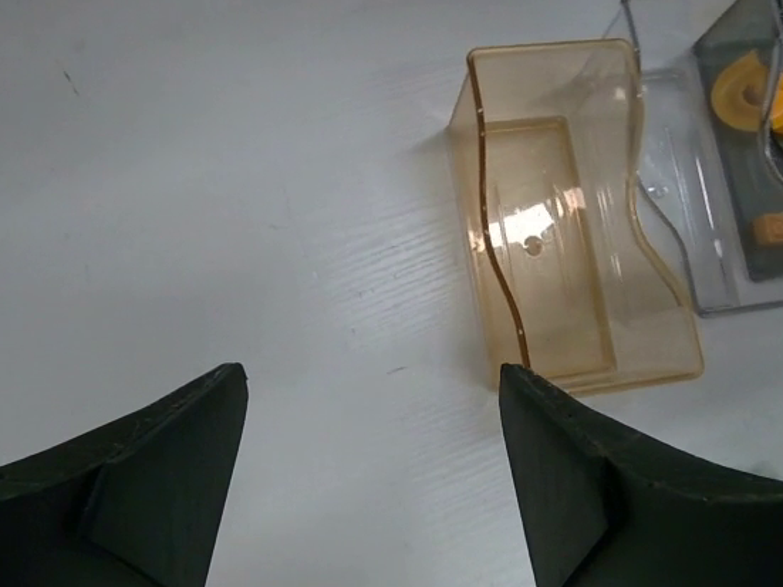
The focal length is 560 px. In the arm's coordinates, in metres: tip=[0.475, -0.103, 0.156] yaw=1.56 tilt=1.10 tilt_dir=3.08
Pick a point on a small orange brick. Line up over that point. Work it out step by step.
Small orange brick: pixel (776, 228)
Spot straight below the gripper: (352, 402)
Offset right in the image ≈ 0.242 m
Offset up in the image ≈ 0.099 m
Image right, in the arm's axes = (cos(yaw), sin(yaw)) = (cos(1.56), sin(1.56)) = (0.011, 1.000)
Image up, in the arm's axes = (-sin(yaw), cos(yaw)) = (-1.000, 0.011)
Move = offset right · image right + offset up · image up = 0.242 · (0.011, 1.000) + 0.099 · (-1.000, 0.011) = (-0.096, 0.243) m
Goal = tip + move = (0.475, -0.103) + (-0.096, 0.243) = (0.379, 0.140) m
Length of the move = √((-0.096)² + 0.243²) = 0.261 m
Lined up to begin with (within 0.02 m)? 0.261 ≥ 0.02, so no
